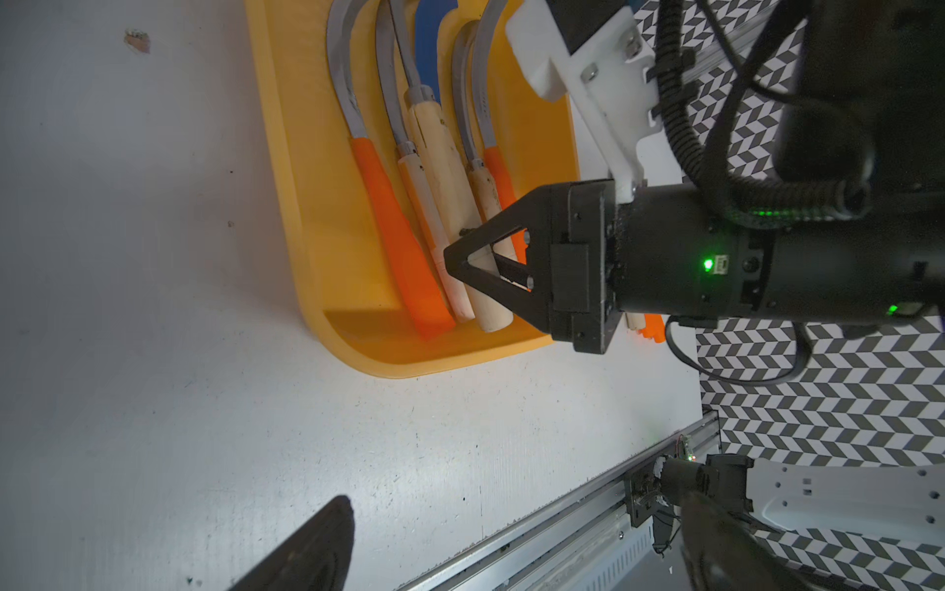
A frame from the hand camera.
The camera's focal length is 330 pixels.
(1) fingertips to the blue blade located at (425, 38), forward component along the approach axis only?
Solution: 291 mm more.
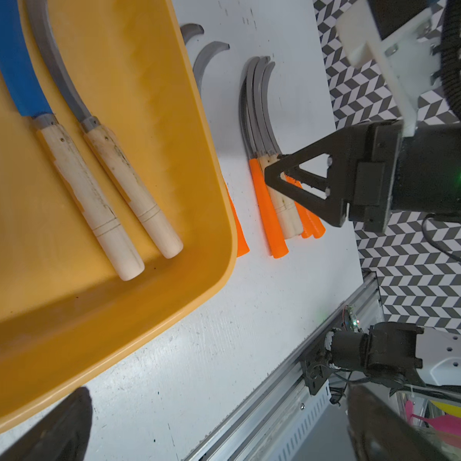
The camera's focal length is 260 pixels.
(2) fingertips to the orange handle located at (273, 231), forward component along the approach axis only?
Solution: 291 mm more.
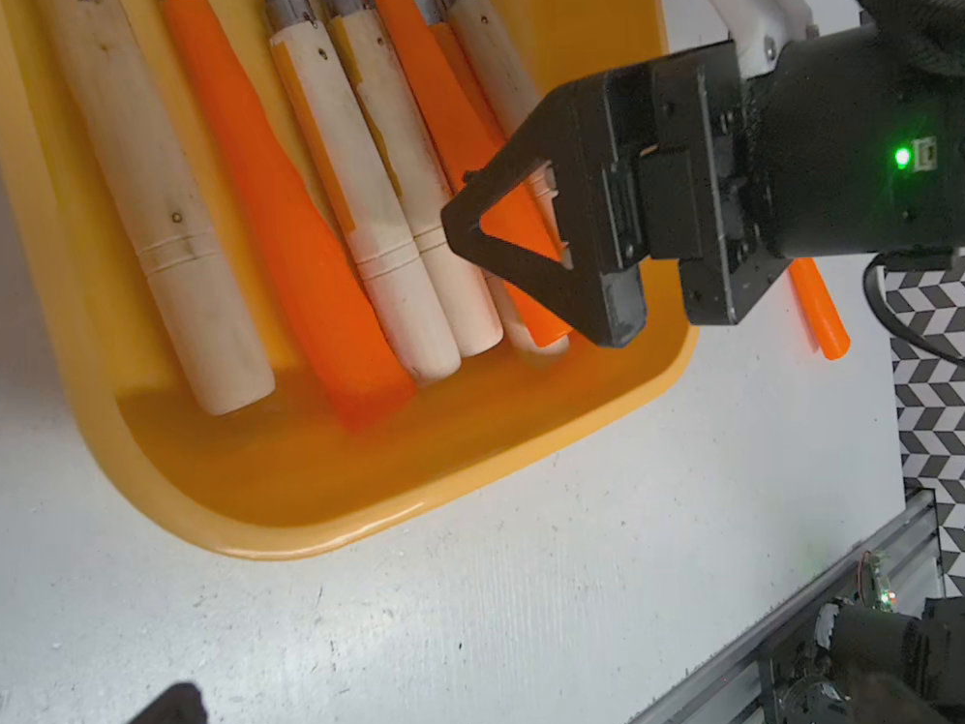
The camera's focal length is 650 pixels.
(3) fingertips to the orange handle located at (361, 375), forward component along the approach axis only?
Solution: 135 mm more.
